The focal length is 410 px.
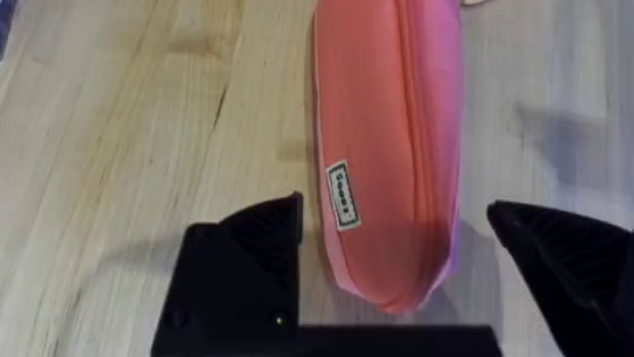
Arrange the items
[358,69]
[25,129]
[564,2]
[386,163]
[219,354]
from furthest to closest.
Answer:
[564,2] > [25,129] > [358,69] > [386,163] > [219,354]

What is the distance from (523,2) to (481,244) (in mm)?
196

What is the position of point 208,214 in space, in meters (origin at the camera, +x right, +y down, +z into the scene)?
(-0.069, 0.023, 0.258)

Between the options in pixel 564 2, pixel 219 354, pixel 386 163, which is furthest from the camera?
pixel 564 2

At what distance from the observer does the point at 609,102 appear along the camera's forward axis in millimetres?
313

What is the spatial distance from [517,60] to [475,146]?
8.0cm

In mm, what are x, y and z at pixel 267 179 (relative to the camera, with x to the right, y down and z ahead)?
(-33, 1, 269)

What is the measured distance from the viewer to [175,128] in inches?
10.69

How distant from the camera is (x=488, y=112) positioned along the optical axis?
11.81 inches

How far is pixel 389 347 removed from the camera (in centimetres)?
9.6

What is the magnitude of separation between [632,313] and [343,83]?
6.44 inches

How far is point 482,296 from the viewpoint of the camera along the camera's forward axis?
0.867 feet

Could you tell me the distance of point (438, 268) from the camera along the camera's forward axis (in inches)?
7.10

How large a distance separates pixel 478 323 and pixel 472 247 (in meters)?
0.047

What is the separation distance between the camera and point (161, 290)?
0.798 feet

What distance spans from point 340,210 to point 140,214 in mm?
126

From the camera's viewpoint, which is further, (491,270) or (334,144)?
(491,270)

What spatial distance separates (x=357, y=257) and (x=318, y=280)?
0.048 meters

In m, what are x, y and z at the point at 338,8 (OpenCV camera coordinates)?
(0.012, -0.096, 0.235)

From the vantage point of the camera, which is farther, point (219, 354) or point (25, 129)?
point (25, 129)

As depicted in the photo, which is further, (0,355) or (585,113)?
(585,113)

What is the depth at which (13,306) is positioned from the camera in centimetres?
23.2

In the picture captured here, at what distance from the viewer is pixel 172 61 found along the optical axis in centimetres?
28.4
